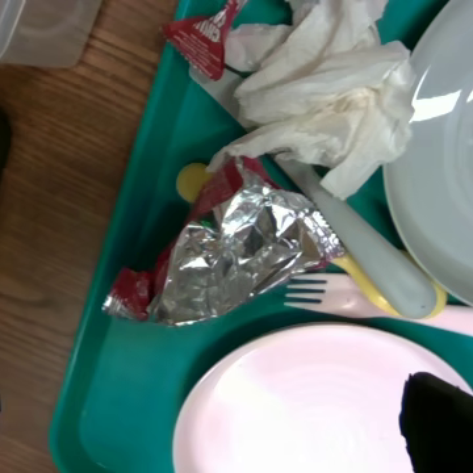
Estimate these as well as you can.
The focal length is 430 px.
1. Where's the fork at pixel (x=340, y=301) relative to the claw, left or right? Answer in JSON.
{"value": "right"}
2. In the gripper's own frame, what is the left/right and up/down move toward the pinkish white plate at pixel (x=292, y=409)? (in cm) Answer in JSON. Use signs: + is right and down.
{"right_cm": 5.7, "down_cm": 14.2}
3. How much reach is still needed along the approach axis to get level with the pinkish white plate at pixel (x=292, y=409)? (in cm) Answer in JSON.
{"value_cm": 12.2}
